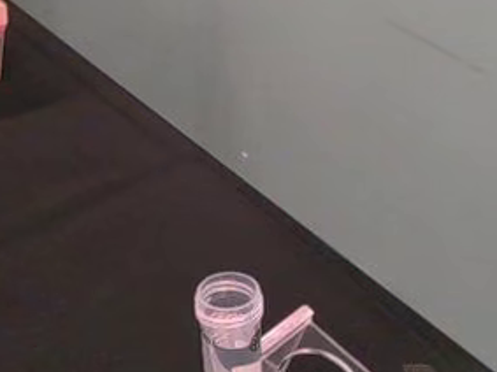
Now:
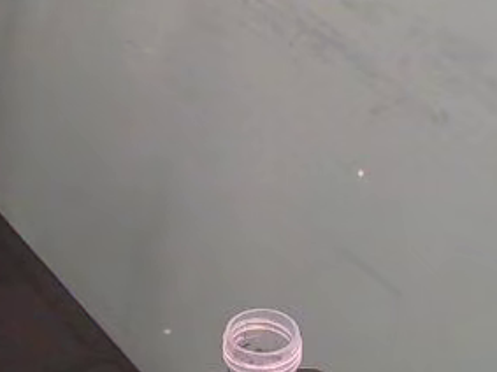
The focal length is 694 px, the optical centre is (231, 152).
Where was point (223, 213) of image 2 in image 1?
[284, 20]
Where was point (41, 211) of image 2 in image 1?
[99, 56]
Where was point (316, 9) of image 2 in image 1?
out of view
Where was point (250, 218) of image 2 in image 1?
[313, 20]
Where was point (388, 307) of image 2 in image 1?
[473, 88]
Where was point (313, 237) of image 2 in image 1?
[383, 28]
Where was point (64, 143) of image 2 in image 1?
out of view
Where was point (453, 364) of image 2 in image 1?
out of view
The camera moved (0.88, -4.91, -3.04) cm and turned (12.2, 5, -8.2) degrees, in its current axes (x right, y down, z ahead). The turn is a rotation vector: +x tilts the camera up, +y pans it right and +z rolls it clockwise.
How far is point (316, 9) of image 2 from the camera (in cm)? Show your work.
Same point in image 1: out of view, so can't triangulate
Estimated depth ~ 73.6 cm
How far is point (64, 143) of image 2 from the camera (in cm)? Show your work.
Same point in image 1: out of view, so can't triangulate
Estimated depth ~ 101.3 cm
